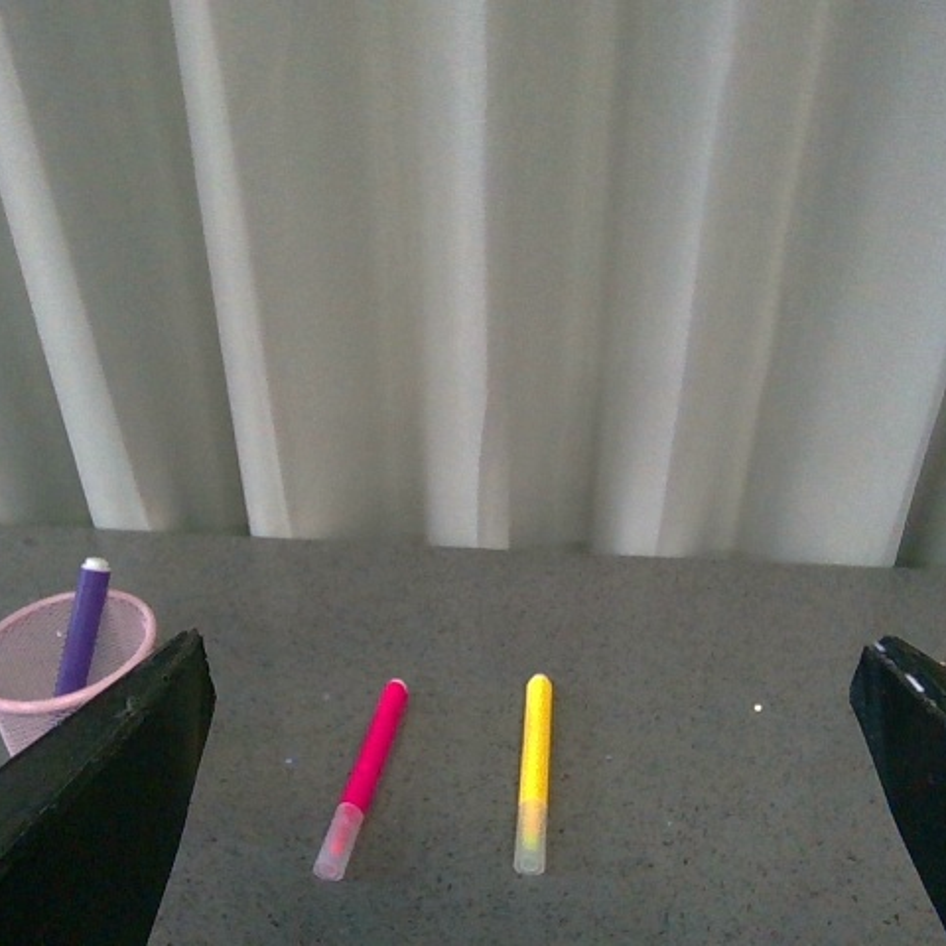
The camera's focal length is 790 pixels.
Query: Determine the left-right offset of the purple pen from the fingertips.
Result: Left by 7.2 in.
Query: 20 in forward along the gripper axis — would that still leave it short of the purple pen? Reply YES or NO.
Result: NO.
